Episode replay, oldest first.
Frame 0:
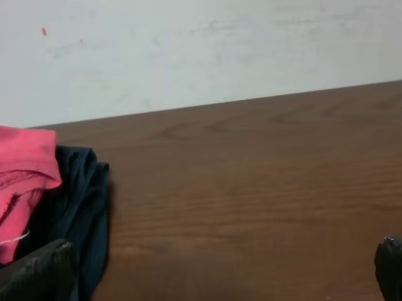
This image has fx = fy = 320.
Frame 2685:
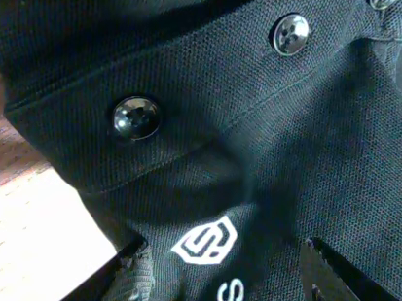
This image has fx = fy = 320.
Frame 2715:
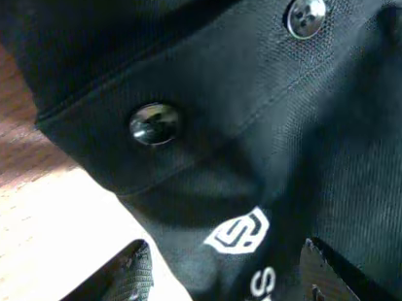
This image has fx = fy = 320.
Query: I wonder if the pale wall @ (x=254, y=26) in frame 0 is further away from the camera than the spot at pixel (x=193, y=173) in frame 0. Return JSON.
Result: {"answer": true}
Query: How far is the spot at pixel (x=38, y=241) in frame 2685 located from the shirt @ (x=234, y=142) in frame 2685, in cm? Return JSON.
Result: {"answer_cm": 9}
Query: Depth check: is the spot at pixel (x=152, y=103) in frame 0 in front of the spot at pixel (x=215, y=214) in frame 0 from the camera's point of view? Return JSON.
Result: {"answer": false}
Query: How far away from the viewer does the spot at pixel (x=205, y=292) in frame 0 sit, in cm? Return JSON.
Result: {"answer_cm": 28}
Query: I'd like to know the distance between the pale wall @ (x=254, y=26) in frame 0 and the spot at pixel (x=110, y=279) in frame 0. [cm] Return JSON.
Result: {"answer_cm": 45}
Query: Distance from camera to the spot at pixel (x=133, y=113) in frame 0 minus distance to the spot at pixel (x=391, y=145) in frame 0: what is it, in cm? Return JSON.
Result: {"answer_cm": 19}
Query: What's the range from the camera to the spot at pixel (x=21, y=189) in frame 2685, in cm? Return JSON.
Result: {"answer_cm": 11}
